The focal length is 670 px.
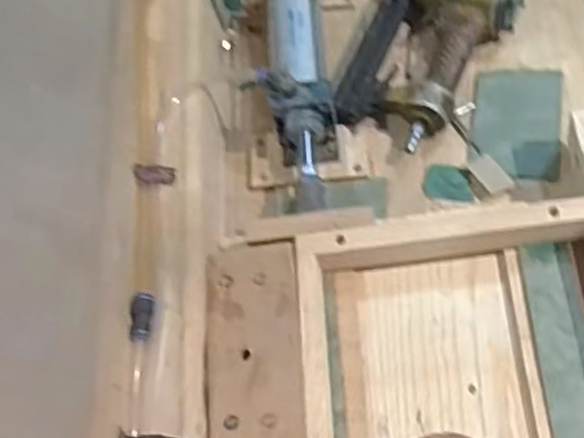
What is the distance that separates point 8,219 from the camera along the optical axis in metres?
0.556

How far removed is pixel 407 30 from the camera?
0.785m

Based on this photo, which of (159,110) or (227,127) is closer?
(159,110)

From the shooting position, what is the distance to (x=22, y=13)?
657 millimetres

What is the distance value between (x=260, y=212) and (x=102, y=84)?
0.633ft

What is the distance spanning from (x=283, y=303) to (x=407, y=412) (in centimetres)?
14.6

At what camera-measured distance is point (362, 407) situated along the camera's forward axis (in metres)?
0.584

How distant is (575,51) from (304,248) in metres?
0.401

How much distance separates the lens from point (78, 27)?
63.9 centimetres

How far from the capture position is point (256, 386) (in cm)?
55.9

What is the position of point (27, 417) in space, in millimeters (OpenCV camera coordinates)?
(-180, 138, 487)

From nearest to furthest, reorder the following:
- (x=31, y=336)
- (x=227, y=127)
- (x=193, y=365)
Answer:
(x=31, y=336)
(x=193, y=365)
(x=227, y=127)

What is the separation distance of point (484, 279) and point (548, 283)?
0.060m

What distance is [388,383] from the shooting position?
1.940 ft

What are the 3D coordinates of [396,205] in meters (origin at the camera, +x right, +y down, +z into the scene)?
(0.108, -0.013, 0.689)

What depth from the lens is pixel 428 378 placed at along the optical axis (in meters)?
0.588

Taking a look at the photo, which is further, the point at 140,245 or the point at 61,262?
the point at 140,245

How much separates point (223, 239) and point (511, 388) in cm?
31.3

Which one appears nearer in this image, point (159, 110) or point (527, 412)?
point (527, 412)

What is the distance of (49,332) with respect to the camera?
507 mm

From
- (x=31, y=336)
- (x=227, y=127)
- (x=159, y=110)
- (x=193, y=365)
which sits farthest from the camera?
(x=227, y=127)

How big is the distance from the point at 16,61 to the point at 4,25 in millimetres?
41

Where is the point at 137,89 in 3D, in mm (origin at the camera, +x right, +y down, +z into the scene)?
(-140, -117, 668)
